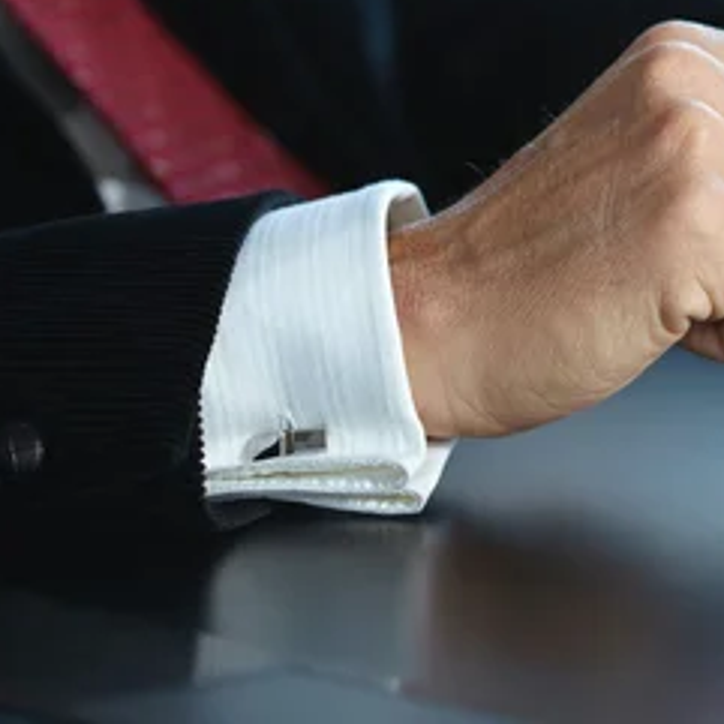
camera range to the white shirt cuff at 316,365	32.2 inches
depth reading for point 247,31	46.1 inches
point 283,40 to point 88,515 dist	15.0 inches
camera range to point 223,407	32.4 inches
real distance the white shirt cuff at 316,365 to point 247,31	14.4 inches
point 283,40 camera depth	46.2 inches
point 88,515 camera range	32.0 inches
